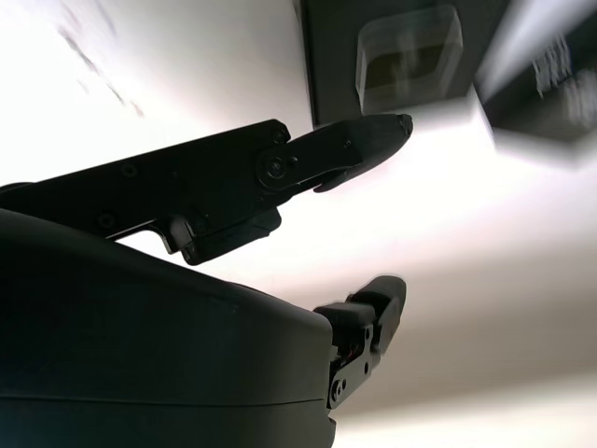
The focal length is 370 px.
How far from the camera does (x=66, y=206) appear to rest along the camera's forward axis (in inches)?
2.62

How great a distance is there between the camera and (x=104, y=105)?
201 millimetres

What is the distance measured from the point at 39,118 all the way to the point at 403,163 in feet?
0.775

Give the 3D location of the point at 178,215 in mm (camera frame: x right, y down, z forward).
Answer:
(-27, -2, 78)

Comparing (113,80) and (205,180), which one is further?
(113,80)

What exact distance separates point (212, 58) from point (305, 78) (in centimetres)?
4.9

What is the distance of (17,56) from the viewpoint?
0.566 feet

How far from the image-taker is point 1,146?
0.221m

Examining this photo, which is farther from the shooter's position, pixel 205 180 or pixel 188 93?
pixel 188 93

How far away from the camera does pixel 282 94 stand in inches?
8.07

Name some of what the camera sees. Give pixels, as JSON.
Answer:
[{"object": "lid", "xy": [551, 84]}]

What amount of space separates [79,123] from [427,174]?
0.800 feet

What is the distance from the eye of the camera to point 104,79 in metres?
0.187

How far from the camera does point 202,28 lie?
0.167m

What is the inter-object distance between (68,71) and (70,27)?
26 mm

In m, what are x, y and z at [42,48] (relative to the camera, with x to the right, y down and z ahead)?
(-0.123, -0.083, 0.170)

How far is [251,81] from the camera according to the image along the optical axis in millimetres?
195
